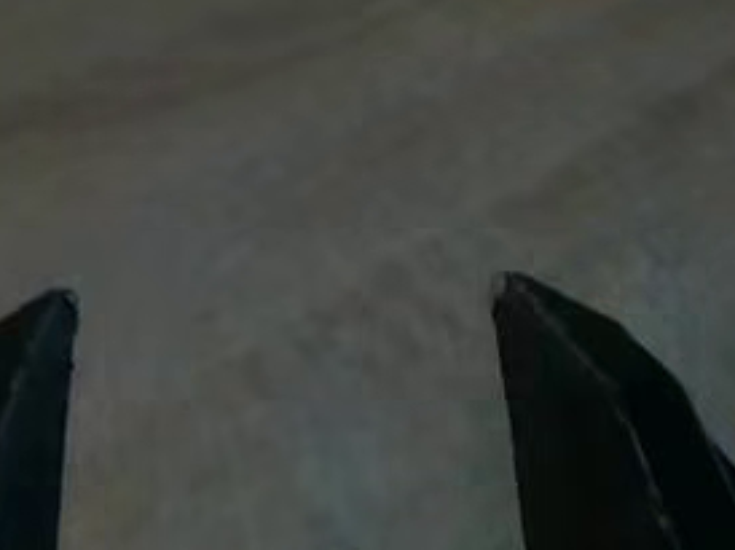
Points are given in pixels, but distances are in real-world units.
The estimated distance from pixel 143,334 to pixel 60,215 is 4.0 centimetres.
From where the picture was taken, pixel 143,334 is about 21.9 centimetres away.
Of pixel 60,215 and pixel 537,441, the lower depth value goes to pixel 537,441.
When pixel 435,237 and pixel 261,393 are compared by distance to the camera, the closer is pixel 261,393.
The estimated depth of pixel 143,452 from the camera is 20.0 centimetres.
